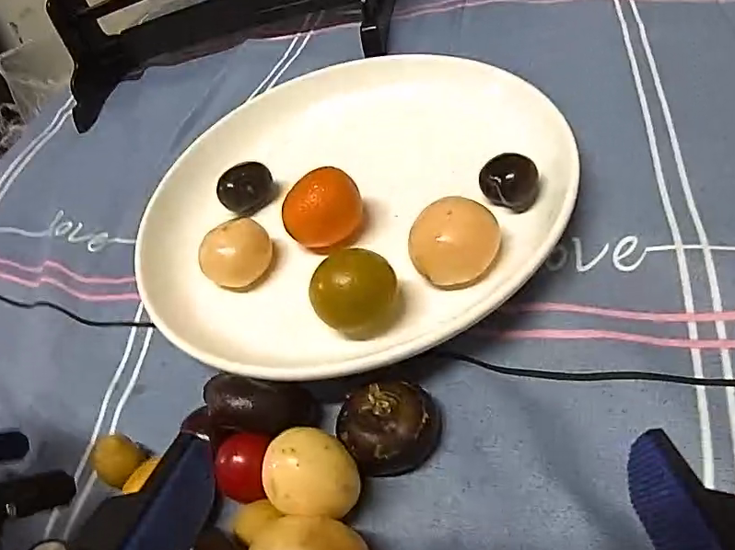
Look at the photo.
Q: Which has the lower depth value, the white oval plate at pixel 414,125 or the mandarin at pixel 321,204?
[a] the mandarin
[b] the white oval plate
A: [a]
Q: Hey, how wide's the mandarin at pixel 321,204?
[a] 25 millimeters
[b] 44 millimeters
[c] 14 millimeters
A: [b]
